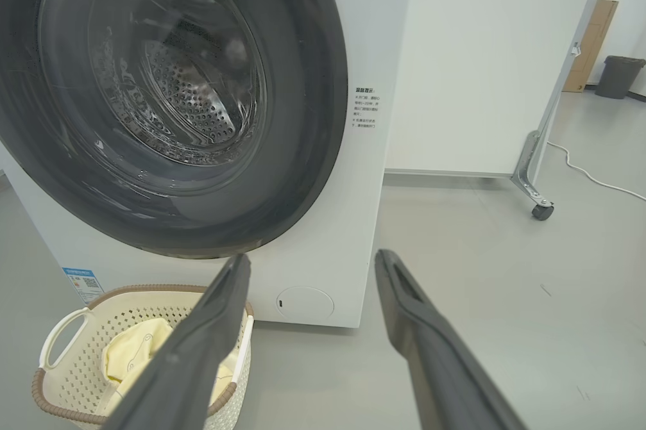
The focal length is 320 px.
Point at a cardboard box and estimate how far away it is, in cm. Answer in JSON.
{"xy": [589, 53], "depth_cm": 251.7}
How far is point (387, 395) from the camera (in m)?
0.54
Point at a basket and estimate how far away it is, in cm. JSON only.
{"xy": [70, 386], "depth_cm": 46.7}
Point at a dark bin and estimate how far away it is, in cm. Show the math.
Position in the image: (620, 71)
Opposite edges: (602, 71), (634, 81)
Size in pixels = √((634 - 602)² + (81 - 71)²) = 34 px
Actual size ≈ 25.5 cm
Depth = focal length · actual size / size in pixels = 320 · 25.5 / 34 = 240.0 cm
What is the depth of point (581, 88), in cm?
265.9
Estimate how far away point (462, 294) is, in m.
0.74
